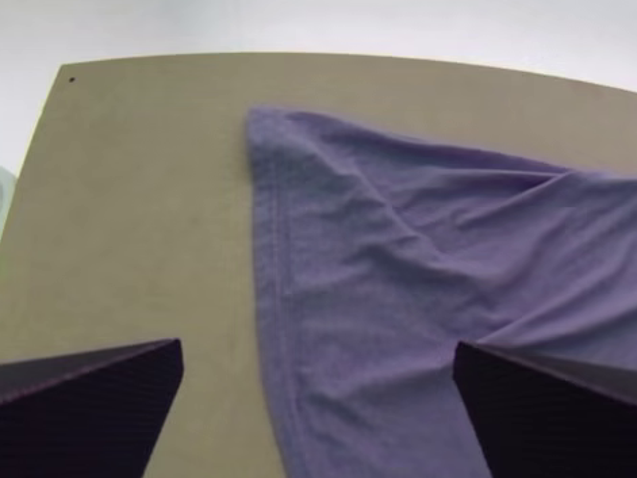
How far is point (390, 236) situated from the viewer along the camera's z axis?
35.4 cm

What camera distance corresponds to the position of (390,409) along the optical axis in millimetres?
306

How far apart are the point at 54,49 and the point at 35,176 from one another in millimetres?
189

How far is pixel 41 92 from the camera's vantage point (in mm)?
514

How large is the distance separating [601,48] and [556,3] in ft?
0.344

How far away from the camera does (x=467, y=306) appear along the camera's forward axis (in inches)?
13.20

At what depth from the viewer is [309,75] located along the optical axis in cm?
43.4

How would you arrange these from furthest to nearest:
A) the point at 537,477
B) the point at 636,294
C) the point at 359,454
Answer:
1. the point at 636,294
2. the point at 359,454
3. the point at 537,477

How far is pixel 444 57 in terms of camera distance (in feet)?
1.653

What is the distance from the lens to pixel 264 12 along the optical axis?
1.469 ft

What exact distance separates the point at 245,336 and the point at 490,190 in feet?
0.761

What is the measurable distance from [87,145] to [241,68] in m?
0.167

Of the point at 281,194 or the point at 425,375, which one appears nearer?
the point at 425,375

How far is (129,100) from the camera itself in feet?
1.356

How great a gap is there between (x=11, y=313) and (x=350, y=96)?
358 mm

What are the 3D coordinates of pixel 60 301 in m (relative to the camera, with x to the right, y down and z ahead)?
(-0.204, 0.050, 0.327)

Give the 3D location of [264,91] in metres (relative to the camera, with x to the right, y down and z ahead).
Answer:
(-0.051, -0.139, 0.422)

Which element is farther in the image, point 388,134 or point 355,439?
point 388,134

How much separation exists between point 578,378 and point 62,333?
35.1cm

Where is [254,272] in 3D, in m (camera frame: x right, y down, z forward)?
(-0.047, 0.025, 0.346)

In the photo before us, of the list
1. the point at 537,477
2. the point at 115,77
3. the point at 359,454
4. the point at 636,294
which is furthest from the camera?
the point at 115,77

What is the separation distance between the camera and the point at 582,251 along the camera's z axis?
1.196 ft

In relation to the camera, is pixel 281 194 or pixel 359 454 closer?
pixel 359 454
